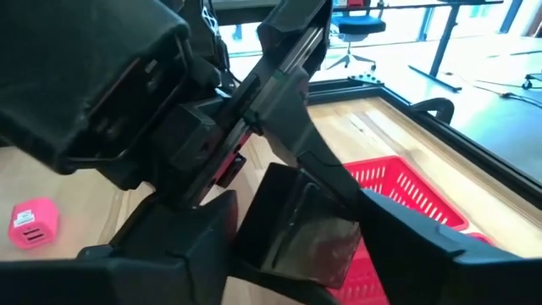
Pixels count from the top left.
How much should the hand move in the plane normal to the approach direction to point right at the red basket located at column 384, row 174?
Right: 125 millimetres, down: 90 millimetres.
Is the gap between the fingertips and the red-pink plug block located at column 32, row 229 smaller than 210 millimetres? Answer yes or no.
No.
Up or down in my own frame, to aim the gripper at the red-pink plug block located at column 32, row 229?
Down.
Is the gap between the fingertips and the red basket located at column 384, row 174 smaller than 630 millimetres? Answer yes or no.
Yes.
